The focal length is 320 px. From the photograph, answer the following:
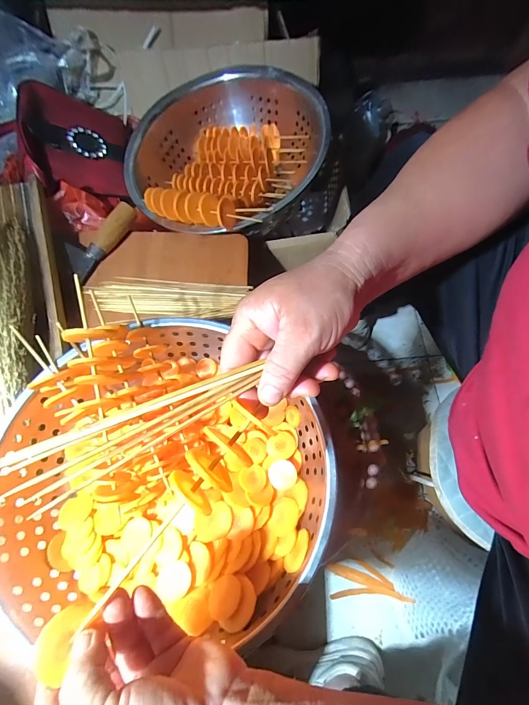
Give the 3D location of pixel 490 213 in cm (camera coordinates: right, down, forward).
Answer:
(17.8, -10.6, 24.4)

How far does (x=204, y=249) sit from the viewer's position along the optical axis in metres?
0.537

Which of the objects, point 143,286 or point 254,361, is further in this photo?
point 143,286

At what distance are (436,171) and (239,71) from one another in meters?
0.599

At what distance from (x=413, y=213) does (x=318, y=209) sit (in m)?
0.685

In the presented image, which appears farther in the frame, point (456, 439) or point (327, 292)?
point (456, 439)

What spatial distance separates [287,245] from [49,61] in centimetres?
47.6

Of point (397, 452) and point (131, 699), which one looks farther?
point (397, 452)

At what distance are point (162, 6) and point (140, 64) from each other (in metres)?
0.095

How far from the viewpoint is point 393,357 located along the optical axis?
0.741m

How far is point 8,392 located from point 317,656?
614mm

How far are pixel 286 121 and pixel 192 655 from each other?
0.820 meters

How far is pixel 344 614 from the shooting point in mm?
533

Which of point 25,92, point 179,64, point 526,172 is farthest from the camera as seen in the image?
point 179,64

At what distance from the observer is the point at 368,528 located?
0.577 m

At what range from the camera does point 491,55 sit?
109.9 centimetres

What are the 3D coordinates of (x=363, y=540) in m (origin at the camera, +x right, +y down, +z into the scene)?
(0.197, 0.371, 0.579)

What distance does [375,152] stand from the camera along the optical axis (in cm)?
93.7

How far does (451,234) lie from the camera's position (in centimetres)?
24.3

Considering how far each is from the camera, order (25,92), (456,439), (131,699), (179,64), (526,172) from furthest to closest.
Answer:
(179,64) > (25,92) > (456,439) > (526,172) > (131,699)

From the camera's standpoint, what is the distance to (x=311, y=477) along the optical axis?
340 mm

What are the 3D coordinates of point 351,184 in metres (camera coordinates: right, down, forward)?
(0.258, -0.475, 0.941)

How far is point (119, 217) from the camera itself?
52.5 cm
